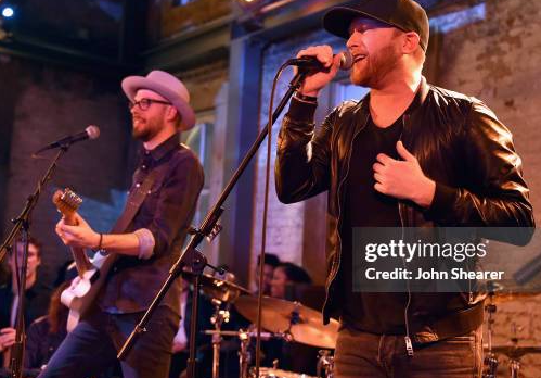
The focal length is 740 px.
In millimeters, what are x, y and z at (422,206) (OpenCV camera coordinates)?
(486, 57, 2350)

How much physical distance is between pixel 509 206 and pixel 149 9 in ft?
38.1

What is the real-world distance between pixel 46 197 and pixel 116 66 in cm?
251

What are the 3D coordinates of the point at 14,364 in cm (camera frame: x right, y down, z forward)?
(-140, 96, 410)

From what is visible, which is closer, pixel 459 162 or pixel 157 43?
pixel 459 162

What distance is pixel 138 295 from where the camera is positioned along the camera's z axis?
3911 millimetres

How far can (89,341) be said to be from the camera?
13.0 ft

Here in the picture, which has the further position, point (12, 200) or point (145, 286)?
point (12, 200)

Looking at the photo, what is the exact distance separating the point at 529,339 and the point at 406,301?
15.4ft

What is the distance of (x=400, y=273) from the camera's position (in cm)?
242

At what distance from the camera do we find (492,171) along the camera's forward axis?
7.89 feet

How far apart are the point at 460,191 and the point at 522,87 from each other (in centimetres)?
496

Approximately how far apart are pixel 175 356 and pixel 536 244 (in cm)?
398

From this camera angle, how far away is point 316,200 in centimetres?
912

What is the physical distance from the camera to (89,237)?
381 centimetres

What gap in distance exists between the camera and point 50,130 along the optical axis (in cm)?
1194

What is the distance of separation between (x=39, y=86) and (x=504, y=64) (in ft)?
25.2

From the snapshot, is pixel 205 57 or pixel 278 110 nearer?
pixel 278 110

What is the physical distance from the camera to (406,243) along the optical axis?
95.8 inches

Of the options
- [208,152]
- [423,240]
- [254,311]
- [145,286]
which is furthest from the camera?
[208,152]

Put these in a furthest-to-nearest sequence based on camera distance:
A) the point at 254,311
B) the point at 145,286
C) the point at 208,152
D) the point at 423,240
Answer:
the point at 208,152
the point at 254,311
the point at 145,286
the point at 423,240

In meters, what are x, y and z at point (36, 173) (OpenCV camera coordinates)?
(-3.67, -0.25, 11.70)

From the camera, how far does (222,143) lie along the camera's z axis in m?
10.8
